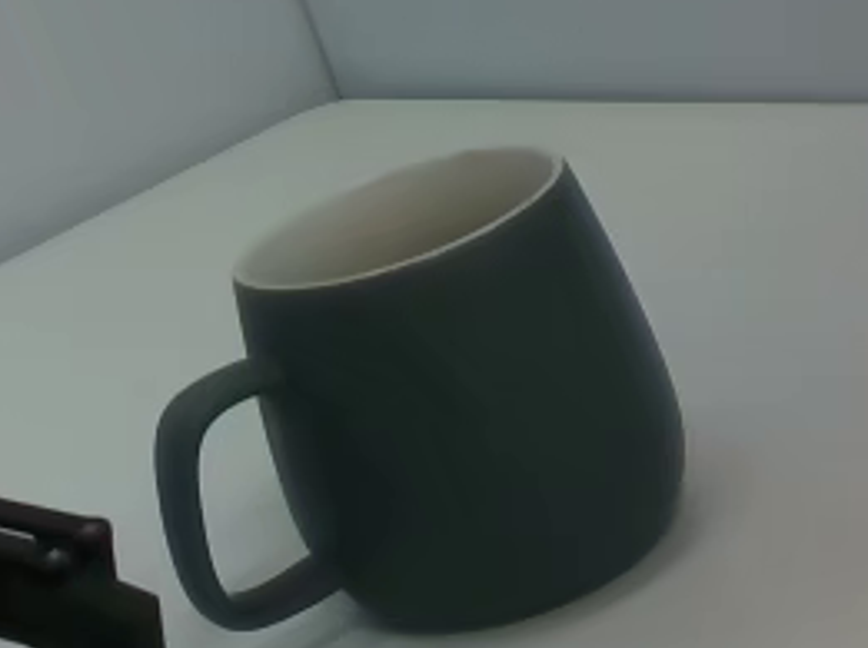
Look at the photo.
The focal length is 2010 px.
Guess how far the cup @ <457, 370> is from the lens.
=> 0.437 metres
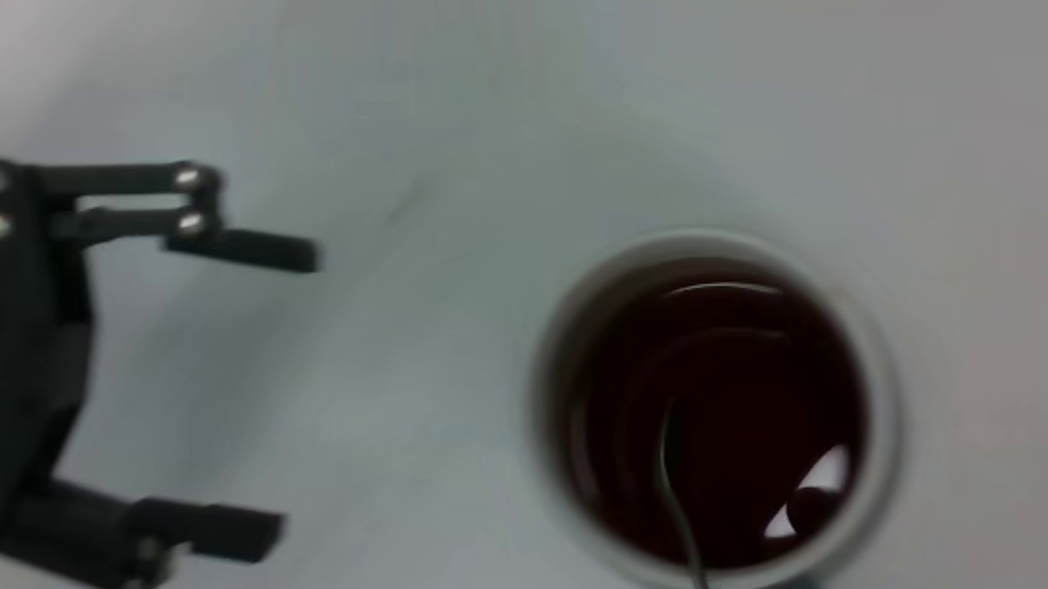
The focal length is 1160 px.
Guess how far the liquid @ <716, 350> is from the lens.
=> 0.330 metres
